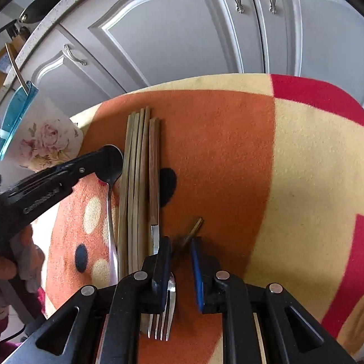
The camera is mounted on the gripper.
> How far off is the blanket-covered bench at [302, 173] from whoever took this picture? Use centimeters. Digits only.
11.1
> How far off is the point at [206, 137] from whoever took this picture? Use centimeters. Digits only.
15.2
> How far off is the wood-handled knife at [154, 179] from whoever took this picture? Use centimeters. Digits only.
15.1
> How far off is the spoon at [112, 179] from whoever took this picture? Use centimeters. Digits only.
17.4
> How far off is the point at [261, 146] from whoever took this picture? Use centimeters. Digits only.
13.1
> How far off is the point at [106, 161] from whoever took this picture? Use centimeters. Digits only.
17.4
